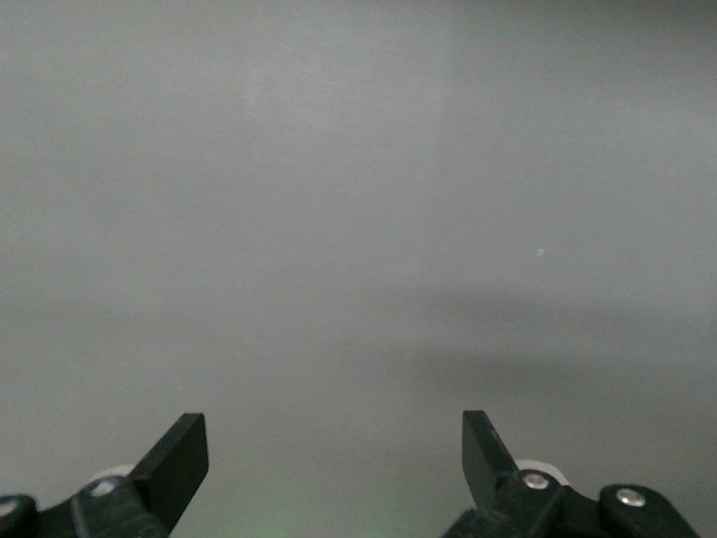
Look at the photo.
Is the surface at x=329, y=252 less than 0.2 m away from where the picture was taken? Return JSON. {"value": false}
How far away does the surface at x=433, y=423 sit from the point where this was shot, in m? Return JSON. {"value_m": 0.558}
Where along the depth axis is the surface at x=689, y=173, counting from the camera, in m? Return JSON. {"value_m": 0.464}
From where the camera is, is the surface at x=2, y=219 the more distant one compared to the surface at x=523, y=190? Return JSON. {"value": true}
